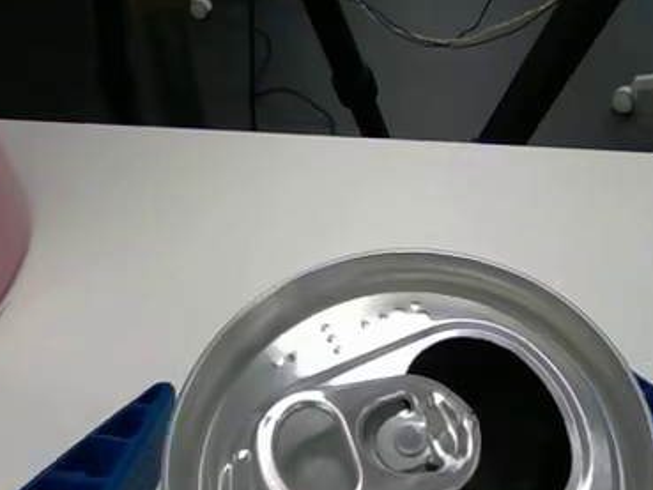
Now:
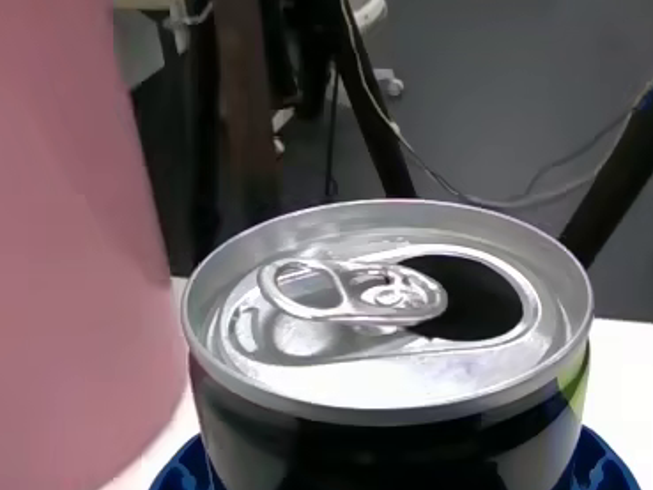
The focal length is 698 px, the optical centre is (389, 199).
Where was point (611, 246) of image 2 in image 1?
[562, 100]
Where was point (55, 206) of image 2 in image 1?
out of view
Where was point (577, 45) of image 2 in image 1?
out of view
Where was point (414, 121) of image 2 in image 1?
out of view
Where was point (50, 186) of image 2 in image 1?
out of view
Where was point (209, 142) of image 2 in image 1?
out of view
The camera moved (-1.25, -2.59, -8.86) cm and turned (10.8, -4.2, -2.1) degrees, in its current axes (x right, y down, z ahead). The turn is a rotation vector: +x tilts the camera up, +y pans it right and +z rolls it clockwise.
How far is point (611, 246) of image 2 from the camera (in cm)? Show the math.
Same point in image 1: (562, 100)
Lens distortion: small
With the camera's turn undone = (562, 100) rotated by (-10.8, 4.2, 2.1) degrees = (617, 239)
Disparity in y = 239 - 246 = -7 px, too small to triangulate
Depth ≈ 186.9 cm
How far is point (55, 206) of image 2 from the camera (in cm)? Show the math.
Same point in image 1: out of view, so can't triangulate
Depth ≈ 22.3 cm
